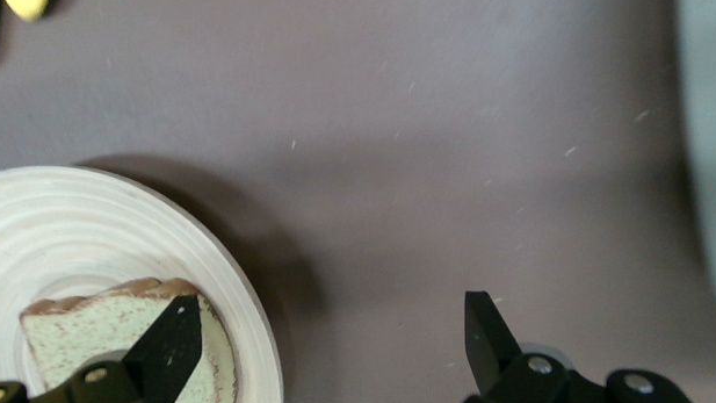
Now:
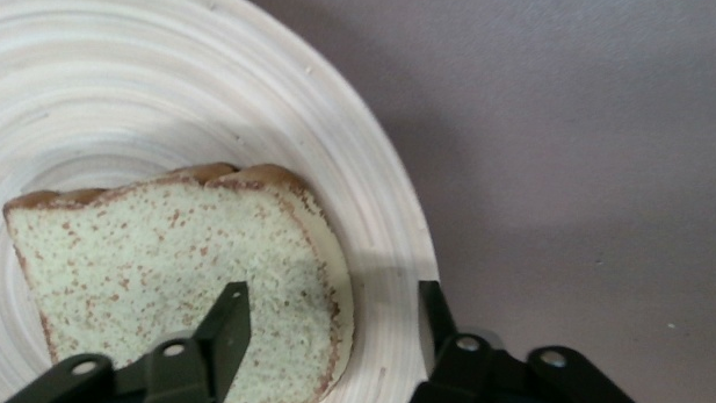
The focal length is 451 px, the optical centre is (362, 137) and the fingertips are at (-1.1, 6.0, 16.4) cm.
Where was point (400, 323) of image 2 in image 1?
[259, 375]
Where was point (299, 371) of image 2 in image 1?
out of view
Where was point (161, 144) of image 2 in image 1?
[115, 267]
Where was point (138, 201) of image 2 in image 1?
[100, 307]
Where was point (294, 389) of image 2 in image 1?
out of view
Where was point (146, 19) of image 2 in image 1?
[98, 200]
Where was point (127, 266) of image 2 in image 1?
[95, 348]
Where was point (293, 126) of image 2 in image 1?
[187, 257]
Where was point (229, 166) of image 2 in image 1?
[155, 280]
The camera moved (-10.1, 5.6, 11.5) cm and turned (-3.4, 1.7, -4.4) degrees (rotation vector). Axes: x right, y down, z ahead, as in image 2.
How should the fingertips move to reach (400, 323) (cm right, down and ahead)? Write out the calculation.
In image 1: (259, 375)
Lens distortion: small
Corrected for the turn = (259, 375) rotated by (3.4, -1.7, 4.4) degrees = (231, 335)
Disparity in x = 231 - 400 = -169 px
Pixels from centre = 231 - 362 = -131 px
Depth = (focal length * move right - pixels from centre * move ahead) / disparity = (451 * (-10.1) - (-131) * 11.5) / (-169) = (-4555.1 - (-1506.5)) / (-169) = -3048.6 / (-169) = 18.0 cm
Right of the camera = (x - centre x) * depth / focal length = (400 - 362) * 18.0 / 451 = 1.5 cm
Down from the camera = (y - centre y) * depth / focal length = (323 - 137) * 18.0 / 451 = 7.4 cm
From the fingertips = (right, down, depth) - fingertips = (1.5, 7.4, 18.0) - (-1.1, 6.0, 16.4) = (2.6, 1.4, 1.6) cm
Would the fingertips close on that exact spot? maybe
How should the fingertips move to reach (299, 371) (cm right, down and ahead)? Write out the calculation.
In image 1: out of view, so can't triangulate
Estimated depth: about 18.4 cm
Right of the camera = (x - centre x) * depth / focal length = (299 - 362) * 18.4 / 451 = -2.6 cm
Down from the camera = (y - centre y) * depth / focal length = (371 - 137) * 18.4 / 451 = 9.5 cm
From the fingertips = (right, down, depth) - fingertips = (-2.6, 9.5, 18.4) - (-1.1, 6.0, 16.4) = (-1.5, 3.5, 2.0) cm
Would the fingertips close on that exact spot? no
